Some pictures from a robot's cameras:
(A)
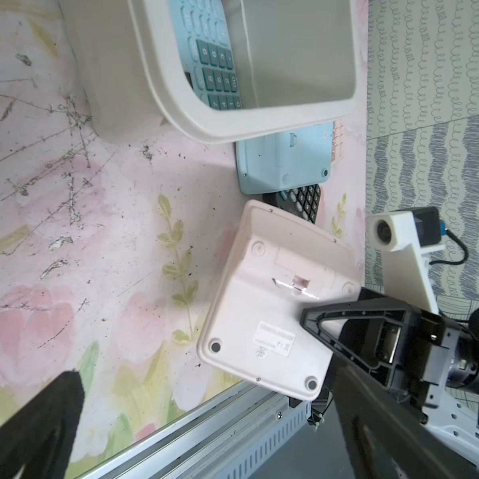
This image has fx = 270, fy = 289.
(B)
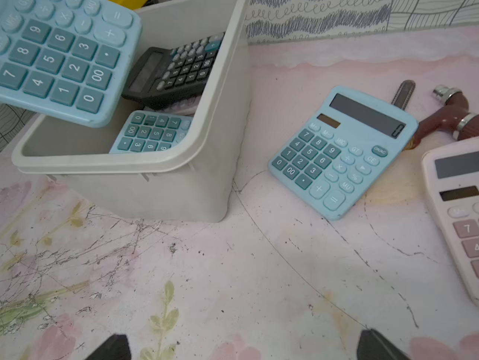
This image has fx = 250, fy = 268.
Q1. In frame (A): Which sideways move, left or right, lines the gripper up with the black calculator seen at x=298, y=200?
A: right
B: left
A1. A

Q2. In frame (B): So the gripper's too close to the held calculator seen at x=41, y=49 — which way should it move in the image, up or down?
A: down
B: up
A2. A

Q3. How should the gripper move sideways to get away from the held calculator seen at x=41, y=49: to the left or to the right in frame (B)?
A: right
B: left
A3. A

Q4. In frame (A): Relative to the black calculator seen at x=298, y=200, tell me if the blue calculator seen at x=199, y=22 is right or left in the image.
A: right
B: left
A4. B

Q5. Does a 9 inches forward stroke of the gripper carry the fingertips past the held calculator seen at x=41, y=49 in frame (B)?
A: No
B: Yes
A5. B

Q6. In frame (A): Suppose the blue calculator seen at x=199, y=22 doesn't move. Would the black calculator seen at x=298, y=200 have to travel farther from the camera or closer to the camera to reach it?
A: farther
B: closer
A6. B

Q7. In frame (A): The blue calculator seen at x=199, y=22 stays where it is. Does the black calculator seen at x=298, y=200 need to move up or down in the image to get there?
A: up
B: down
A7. A

